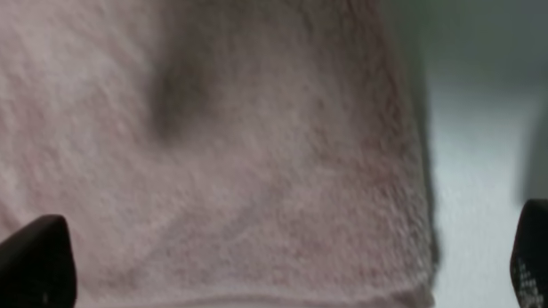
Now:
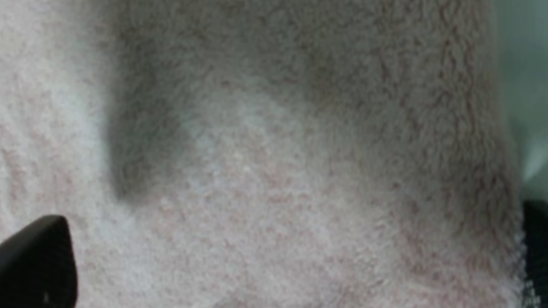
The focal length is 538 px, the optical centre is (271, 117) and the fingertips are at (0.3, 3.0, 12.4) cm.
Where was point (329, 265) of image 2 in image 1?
[259, 169]
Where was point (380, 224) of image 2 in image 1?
[295, 124]
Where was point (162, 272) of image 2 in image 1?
[124, 194]
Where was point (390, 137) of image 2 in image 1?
[294, 43]
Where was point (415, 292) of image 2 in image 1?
[323, 176]
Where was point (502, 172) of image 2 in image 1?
[384, 63]
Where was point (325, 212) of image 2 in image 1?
[252, 121]
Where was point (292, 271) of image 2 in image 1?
[230, 180]
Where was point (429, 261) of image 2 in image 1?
[332, 147]
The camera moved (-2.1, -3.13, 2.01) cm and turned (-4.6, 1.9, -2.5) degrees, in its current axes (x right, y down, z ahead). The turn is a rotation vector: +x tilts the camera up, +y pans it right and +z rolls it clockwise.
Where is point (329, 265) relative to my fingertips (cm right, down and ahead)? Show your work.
In image 1: (259, 169)
Lens distortion: small
Without the rotation = (259, 169) rotated by (4.6, -1.9, 2.5) degrees = (240, 125)
Disparity in y = 125 - 265 = -140 px
Pixels from centre = 125 - 117 = 8 px
Depth = (focal length * move down - pixels from centre * move ahead) / disparity = (538 * (-3.13) - 8 * 2.01) / (-140) = (-1683.94 - 16.08) / (-140) = -1700.02 / (-140) = 12.1 cm
Right of the camera = (x - centre x) * depth / focal length = (329 - 271) * 12.1 / 538 = 1.3 cm
Down from the camera = (y - centre y) * depth / focal length = (265 - 117) * 12.1 / 538 = 3.3 cm
From the fingertips = (right, down, depth) - fingertips = (1.3, 3.3, 12.1) - (0.3, 3.0, 12.4) = (1.0, 0.3, -0.3) cm
Between the fingers? yes
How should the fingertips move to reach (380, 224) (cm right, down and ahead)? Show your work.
In image 1: (295, 124)
Lens distortion: small
Without the rotation = (295, 124) rotated by (4.6, -1.9, 2.5) degrees = (278, 81)
Disparity in y = 81 - 224 = -143 px
Pixels from centre = 81 - 117 = -36 px
Depth = (focal length * move down - pixels from centre * move ahead) / disparity = (538 * (-3.13) - (-36) * 2.01) / (-143) = (-1683.94 - (-72.36)) / (-143) = -1611.58 / (-143) = 11.3 cm
Right of the camera = (x - centre x) * depth / focal length = (380 - 271) * 11.3 / 538 = 2.3 cm
Down from the camera = (y - centre y) * depth / focal length = (224 - 117) * 11.3 / 538 = 2.2 cm
From the fingertips = (right, down, depth) - fingertips = (2.3, 2.2, 11.3) - (0.3, 3.0, 12.4) = (2.0, -0.8, -1.1) cm
Between the fingers? maybe
